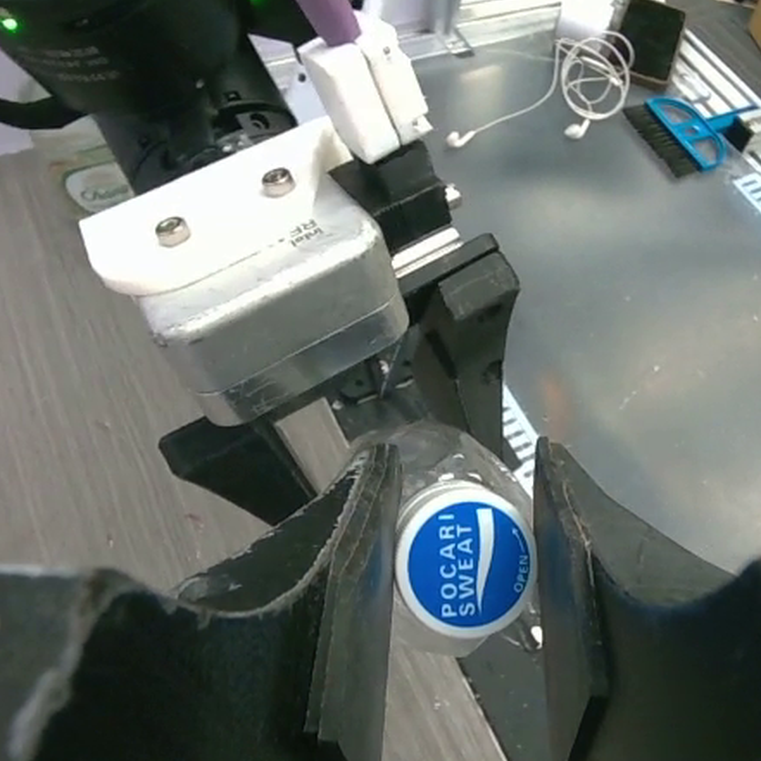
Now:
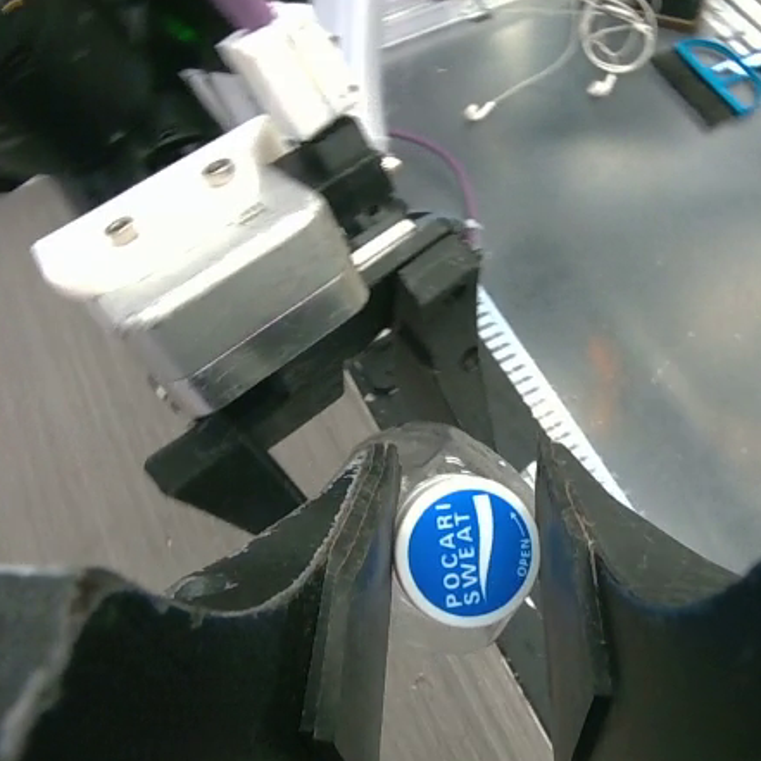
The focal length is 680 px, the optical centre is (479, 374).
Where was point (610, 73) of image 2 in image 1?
[585, 119]
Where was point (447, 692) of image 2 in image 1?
[406, 712]
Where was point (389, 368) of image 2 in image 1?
[360, 377]
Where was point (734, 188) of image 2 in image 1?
[697, 236]
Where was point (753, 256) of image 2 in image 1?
[714, 299]
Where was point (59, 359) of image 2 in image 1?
[1, 341]
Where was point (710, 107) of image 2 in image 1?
[677, 161]
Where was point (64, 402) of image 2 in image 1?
[3, 387]
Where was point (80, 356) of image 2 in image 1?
[25, 340]
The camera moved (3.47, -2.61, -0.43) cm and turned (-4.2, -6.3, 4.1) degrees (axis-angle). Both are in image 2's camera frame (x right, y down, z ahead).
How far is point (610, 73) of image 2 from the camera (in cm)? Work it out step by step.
Match in image 1: (585, 119)
Lens distortion: small
Without the rotation = (585, 119) rotated by (4.2, 6.3, -4.1) degrees = (646, 44)
Shift in x = 646 - 610 = 36 px
Pixels from centre = 646 - 479 = 167 px
Depth = (focal length * move right - pixels from centre * move ahead) / shift = (680 * 3.47 - 167 * (-0.43)) / 36 = (2359.6 - (-71.81)) / 36 = 2431.41 / 36 = 67.5 cm
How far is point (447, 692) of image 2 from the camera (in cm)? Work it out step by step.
Match in image 1: (406, 712)
Lens distortion: small
Without the rotation = (406, 712) rotated by (4.2, 6.3, -4.1) degrees = (504, 652)
Shift in x = 504 - 447 = 57 px
Pixels from centre = 504 - 479 = 25 px
Depth = (focal length * move right - pixels from centre * move ahead) / shift = (680 * 3.47 - 25 * (-0.43)) / 57 = (2359.6 - (-10.75)) / 57 = 2370.35 / 57 = 41.6 cm
